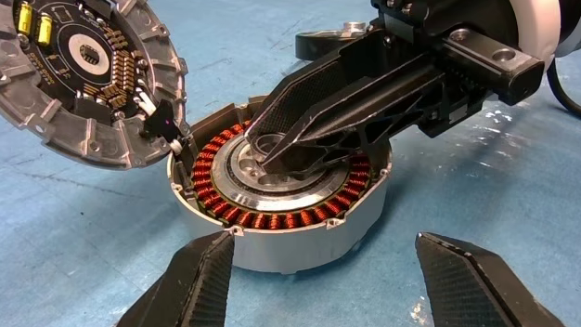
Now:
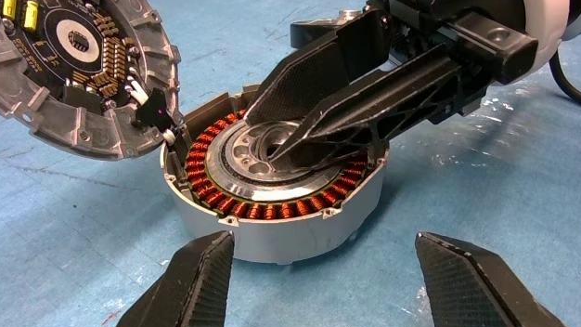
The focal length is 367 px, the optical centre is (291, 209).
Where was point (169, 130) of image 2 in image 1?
[176, 140]
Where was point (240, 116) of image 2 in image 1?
[246, 127]
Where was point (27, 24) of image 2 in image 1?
[41, 39]
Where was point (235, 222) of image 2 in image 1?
[240, 232]
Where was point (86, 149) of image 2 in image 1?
[96, 159]
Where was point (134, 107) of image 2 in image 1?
[142, 118]
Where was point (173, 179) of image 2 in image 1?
[179, 189]
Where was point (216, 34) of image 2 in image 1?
[222, 44]
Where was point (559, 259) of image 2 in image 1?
[560, 272]
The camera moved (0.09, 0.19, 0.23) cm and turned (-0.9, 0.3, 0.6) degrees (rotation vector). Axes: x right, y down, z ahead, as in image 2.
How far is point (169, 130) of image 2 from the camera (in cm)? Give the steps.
Match in image 1: (176, 140)
Lens distortion: small
Without the rotation = (176, 140) rotated by (0.9, -0.3, -0.6) degrees = (173, 135)
Disparity in y = 135 − 130 = 5 px, too small to triangulate
Depth by eye ≈ 15.5 cm
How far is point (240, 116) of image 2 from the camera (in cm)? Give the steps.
Match in image 1: (246, 127)
Lens distortion: small
Without the rotation = (246, 127) rotated by (0.9, -0.3, -0.6) degrees = (243, 121)
Disparity in y = 121 − 116 = 5 px, too small to triangulate
Depth by eye ≈ 17.8 cm
